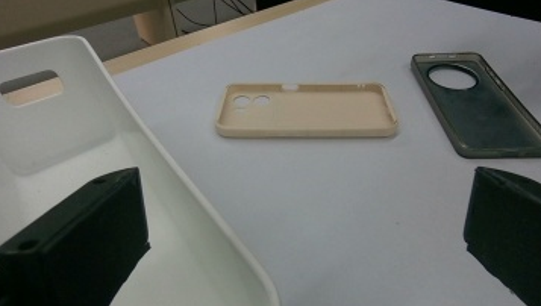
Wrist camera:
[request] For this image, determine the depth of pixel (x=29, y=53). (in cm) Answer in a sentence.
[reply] Along the camera's viewing axis, pixel (x=29, y=53) is 24.9 cm out.
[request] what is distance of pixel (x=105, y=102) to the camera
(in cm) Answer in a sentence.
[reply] The distance from the camera to pixel (x=105, y=102) is 27.6 cm.
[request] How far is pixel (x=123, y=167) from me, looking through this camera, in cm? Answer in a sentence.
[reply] Along the camera's viewing axis, pixel (x=123, y=167) is 28.0 cm out.
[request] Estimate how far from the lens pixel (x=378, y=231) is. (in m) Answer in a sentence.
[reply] Measured from the camera, pixel (x=378, y=231) is 0.223 m away.
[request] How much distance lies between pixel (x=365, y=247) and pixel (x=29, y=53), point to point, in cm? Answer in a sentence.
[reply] In the real scene, pixel (x=365, y=247) and pixel (x=29, y=53) are separated by 28.1 cm, point to point.
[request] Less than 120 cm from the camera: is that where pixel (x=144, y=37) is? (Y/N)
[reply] N
